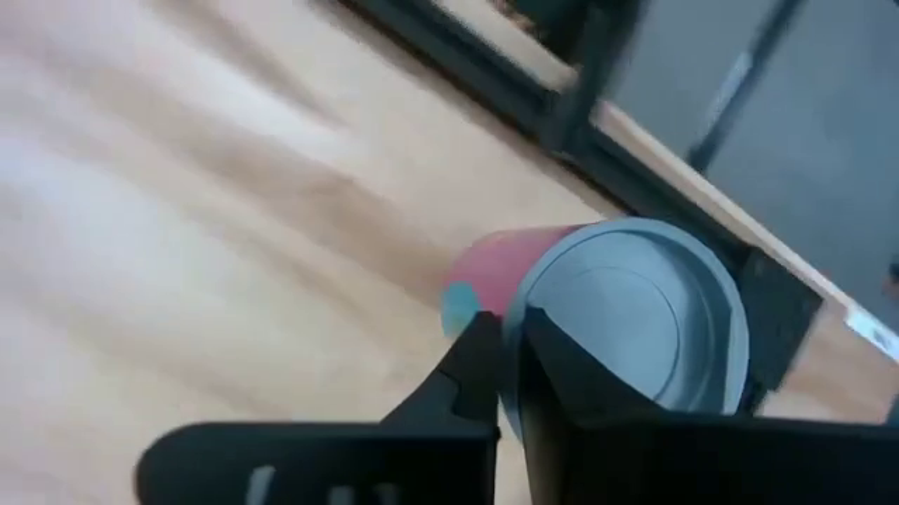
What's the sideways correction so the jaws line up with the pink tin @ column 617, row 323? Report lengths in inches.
Right: 1.2 in

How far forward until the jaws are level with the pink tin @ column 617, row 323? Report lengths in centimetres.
1.2 cm

